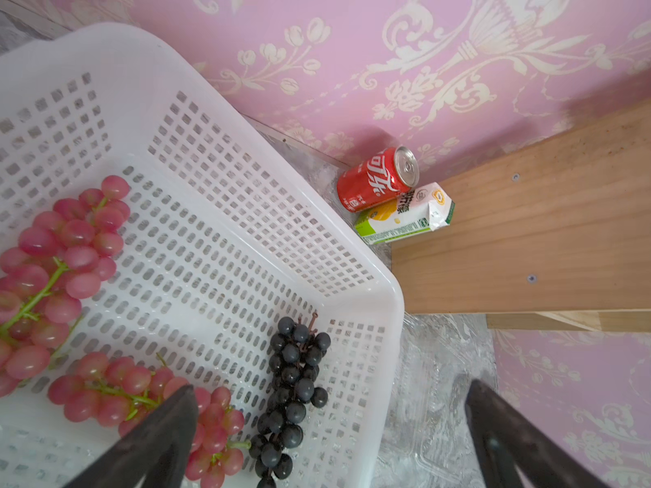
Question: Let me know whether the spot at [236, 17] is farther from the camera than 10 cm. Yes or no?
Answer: yes

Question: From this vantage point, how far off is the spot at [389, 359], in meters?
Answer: Estimated at 0.291 m.

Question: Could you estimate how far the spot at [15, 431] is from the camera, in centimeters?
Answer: It's about 18.7 cm away.

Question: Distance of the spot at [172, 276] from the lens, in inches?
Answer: It's 10.5 in away.

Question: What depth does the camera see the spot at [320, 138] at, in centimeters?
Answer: That's 41.9 cm.

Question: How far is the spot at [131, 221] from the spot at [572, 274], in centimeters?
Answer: That's roughly 44.9 cm.

